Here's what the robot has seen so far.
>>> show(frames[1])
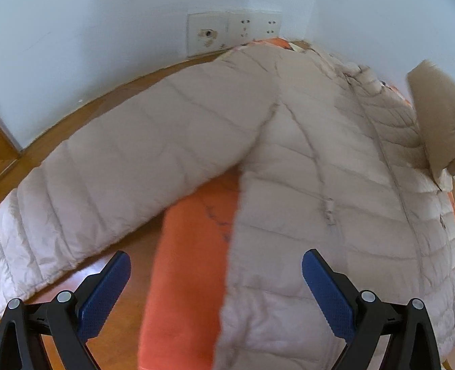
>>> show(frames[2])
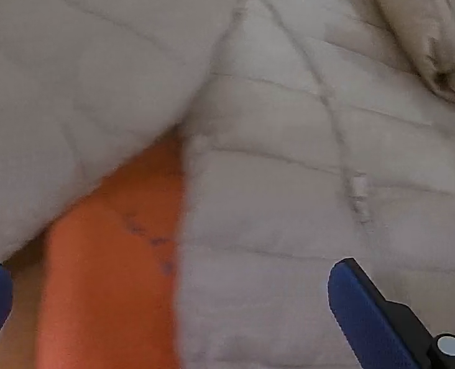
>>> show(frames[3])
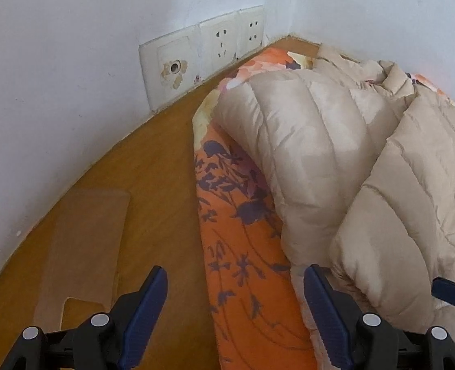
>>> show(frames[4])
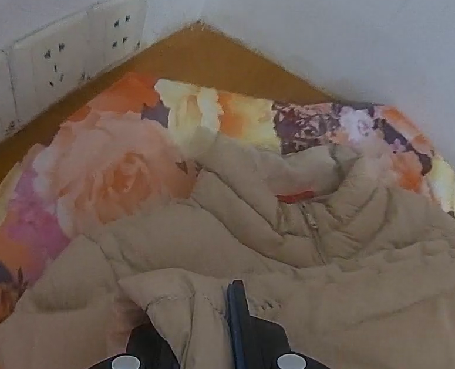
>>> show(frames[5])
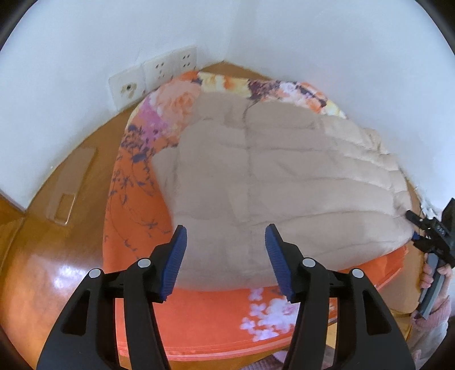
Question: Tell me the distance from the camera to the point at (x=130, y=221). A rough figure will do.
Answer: 9 inches.

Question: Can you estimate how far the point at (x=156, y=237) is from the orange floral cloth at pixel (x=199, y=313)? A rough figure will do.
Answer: 4 inches.

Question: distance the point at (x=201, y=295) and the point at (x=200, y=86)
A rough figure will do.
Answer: 16 inches.

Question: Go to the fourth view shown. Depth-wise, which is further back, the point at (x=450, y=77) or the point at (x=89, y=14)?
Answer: The point at (x=450, y=77).

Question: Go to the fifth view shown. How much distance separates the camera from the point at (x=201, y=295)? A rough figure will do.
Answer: 7 inches.

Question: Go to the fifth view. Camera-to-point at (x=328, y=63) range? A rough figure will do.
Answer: 14 inches.

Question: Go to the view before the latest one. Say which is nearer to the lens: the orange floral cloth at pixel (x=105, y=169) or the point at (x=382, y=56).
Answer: The orange floral cloth at pixel (x=105, y=169).

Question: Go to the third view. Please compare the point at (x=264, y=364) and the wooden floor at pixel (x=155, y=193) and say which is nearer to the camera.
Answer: The point at (x=264, y=364).

